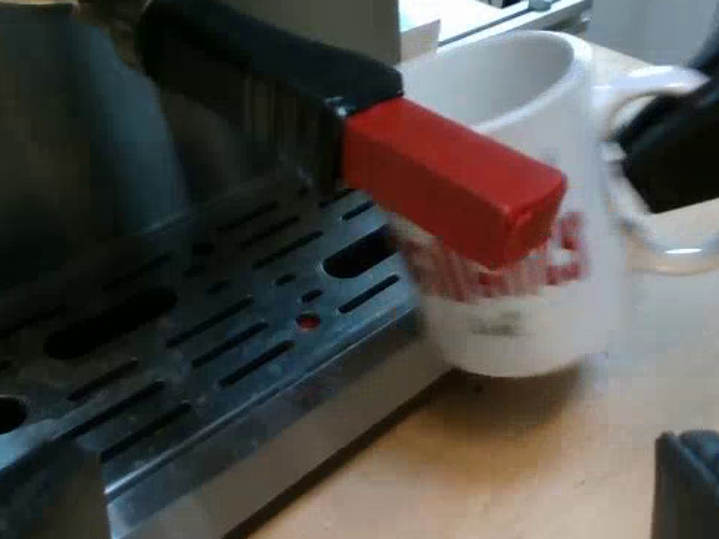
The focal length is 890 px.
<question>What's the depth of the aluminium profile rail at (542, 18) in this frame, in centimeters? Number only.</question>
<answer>70.5</answer>
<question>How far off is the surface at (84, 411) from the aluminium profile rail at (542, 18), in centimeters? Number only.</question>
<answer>52.1</answer>
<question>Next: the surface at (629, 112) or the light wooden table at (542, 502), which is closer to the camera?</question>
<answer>surface at (629, 112)</answer>
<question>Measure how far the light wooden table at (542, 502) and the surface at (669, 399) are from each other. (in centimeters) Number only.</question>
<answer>9.1</answer>
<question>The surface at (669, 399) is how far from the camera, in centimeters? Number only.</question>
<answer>40.7</answer>
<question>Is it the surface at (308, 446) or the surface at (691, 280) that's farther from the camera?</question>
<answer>surface at (691, 280)</answer>
